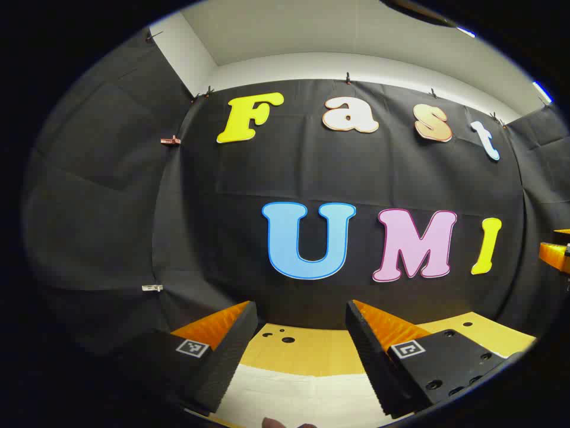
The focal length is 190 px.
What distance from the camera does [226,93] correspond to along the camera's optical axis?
71.6 cm

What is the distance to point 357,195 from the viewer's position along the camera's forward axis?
1.858 feet

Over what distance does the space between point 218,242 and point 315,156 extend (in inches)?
19.16

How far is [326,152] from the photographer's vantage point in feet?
1.963

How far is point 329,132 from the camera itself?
59.8 centimetres

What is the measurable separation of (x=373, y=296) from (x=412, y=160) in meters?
0.556

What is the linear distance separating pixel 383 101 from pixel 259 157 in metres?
0.565

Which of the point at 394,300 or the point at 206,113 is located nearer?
the point at 394,300

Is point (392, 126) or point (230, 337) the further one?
point (392, 126)

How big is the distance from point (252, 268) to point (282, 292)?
0.139m

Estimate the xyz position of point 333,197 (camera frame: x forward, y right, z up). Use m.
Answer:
(0.580, 0.153, 0.059)

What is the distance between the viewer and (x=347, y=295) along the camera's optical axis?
55.2 centimetres

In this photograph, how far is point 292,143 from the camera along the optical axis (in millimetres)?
635

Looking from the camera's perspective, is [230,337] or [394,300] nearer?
[230,337]

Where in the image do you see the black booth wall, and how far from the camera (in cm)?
(303, 172), 60.8 cm

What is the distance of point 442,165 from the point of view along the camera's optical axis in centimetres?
49.8

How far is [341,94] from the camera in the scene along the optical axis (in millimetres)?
611

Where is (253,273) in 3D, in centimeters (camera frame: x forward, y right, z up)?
(62.9, -11.2, -23.3)

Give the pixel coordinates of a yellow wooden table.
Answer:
(309,353)
